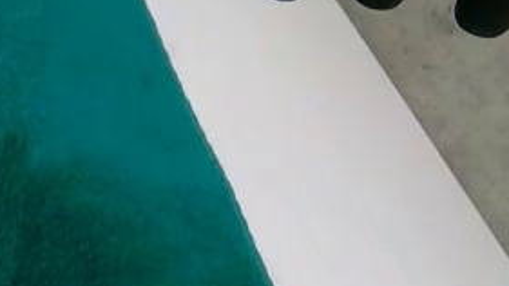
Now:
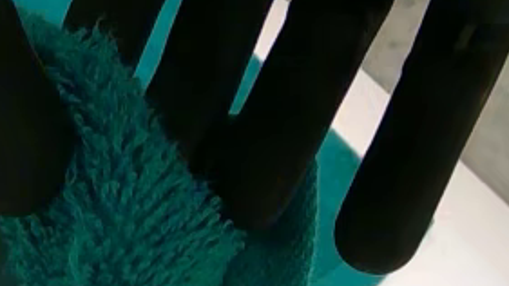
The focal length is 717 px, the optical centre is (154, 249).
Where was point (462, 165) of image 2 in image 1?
[460, 186]
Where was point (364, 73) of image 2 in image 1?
[394, 86]
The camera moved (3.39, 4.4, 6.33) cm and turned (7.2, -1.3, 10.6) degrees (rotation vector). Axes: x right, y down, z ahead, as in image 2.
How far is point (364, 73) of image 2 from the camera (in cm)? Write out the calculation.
In image 1: (394, 86)
Lens distortion: small
With the camera's turn undone = (394, 86) rotated by (-7.2, 1.3, -10.6) degrees = (381, 135)
Shift in y = 135 - 73 = 62 px
Pixels from centre = 135 - 249 = -114 px
Depth = (focal length * move down - pixels from centre * move ahead) / shift = (717 * 4.4 - (-114) * 6.33) / 62 = (3154.8 - (-721.62)) / 62 = 3876.42 / 62 = 62.5 cm
